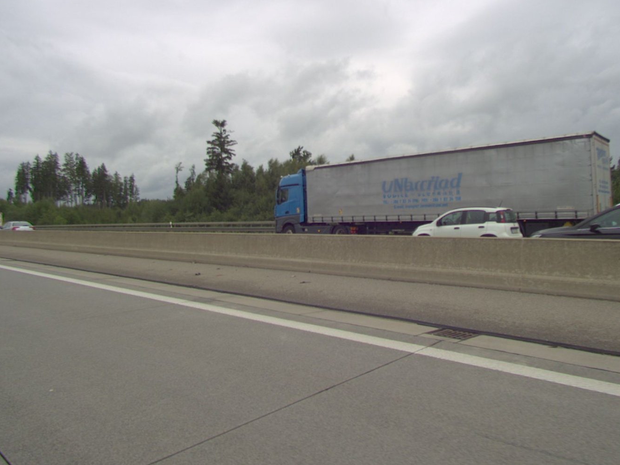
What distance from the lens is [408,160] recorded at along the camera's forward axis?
65.9ft

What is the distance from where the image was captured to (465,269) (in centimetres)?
847

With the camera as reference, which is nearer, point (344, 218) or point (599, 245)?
point (599, 245)

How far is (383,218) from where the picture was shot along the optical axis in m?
21.2

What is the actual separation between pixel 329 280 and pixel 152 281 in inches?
190

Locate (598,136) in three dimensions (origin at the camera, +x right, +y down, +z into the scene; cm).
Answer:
(959, -310, 1487)

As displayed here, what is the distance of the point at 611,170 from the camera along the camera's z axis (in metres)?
14.7

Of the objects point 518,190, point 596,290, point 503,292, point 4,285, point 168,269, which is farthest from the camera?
point 518,190

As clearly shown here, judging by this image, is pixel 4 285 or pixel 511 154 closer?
pixel 4 285

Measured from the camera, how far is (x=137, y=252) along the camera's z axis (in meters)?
17.3

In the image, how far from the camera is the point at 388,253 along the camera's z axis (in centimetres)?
968

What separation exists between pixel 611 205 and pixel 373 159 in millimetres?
9929

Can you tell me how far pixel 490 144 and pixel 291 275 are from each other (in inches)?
420

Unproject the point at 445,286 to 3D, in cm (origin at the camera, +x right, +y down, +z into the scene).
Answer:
(253, 98, 859)

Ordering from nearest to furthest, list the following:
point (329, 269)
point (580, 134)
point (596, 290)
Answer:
point (596, 290) < point (329, 269) < point (580, 134)

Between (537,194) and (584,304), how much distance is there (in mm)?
10820

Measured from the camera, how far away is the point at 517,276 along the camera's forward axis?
7.79 metres

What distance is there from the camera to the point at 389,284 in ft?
30.5

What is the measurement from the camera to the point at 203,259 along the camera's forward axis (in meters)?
14.3

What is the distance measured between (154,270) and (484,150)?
12.6 metres

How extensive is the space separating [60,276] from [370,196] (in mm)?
12971

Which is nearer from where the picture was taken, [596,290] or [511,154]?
[596,290]

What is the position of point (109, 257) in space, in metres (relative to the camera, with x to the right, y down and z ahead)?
(-7.74, 0.91, 18.57)
